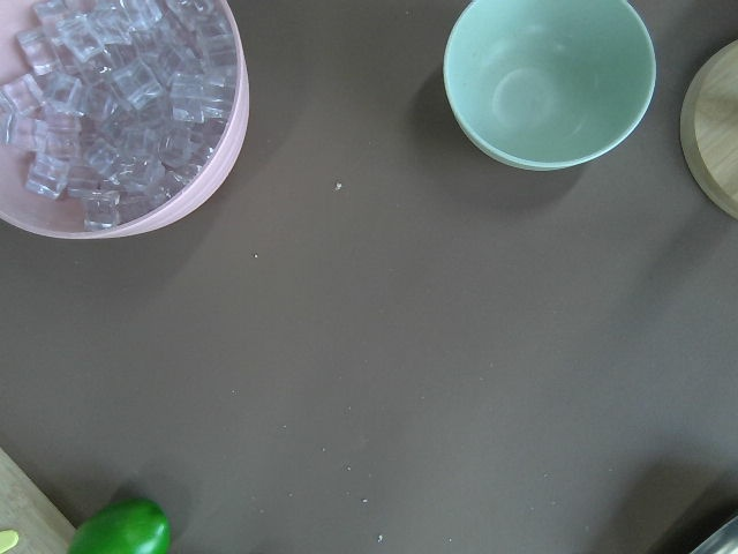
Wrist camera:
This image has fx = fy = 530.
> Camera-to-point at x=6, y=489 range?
39.0 centimeters.
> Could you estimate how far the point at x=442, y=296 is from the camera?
39.1 centimeters.
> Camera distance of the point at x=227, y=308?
40.4 centimeters.
